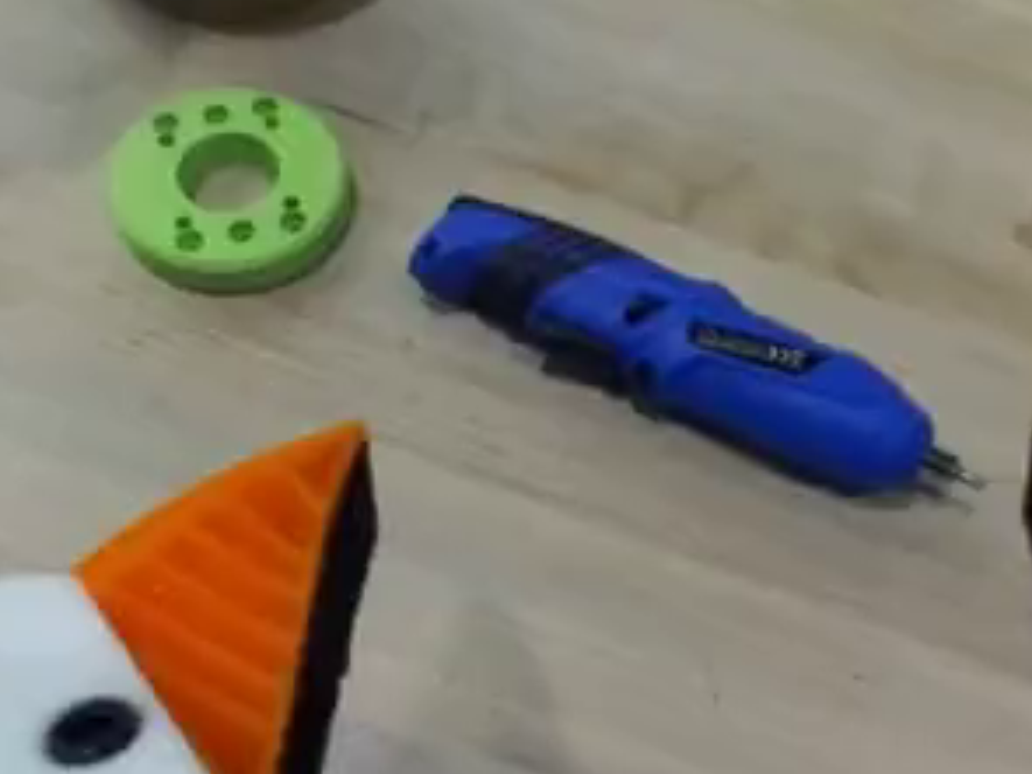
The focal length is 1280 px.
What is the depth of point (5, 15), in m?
0.543
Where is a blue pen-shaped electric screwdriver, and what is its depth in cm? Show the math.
Position in the image: (638, 327)
Edges: (422, 239), (964, 466)
Size in pixels = sqrt((964 - 422)^2 + (466 - 239)^2) = 588 px
True size: about 22.3 cm
Depth = focal length * true size / size in pixels = 1280 * 22.3 / 588 = 48.5 cm
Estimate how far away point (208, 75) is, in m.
0.541
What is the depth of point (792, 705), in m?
0.445
